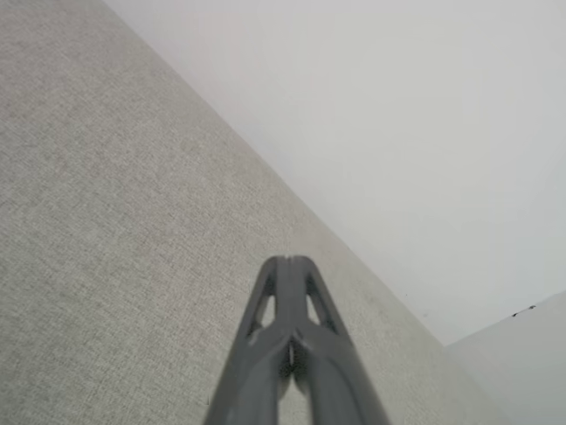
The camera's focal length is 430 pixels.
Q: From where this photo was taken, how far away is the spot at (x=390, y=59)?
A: 23.3 inches
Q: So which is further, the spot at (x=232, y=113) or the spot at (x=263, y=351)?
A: The spot at (x=232, y=113)
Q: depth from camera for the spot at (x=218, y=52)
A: 23.8 inches
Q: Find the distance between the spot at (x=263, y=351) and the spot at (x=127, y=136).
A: 10.2 inches
